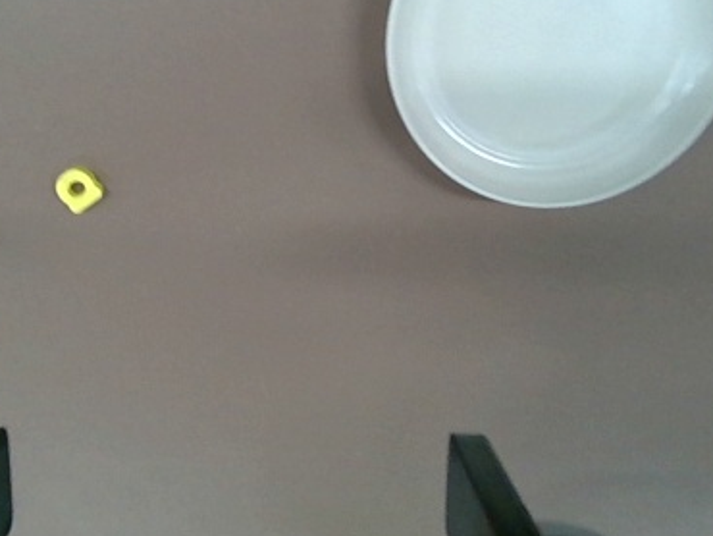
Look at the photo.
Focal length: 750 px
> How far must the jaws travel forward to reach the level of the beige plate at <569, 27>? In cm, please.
approximately 28.2 cm
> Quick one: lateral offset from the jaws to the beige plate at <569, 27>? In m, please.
right by 0.179 m
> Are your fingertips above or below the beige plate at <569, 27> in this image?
below
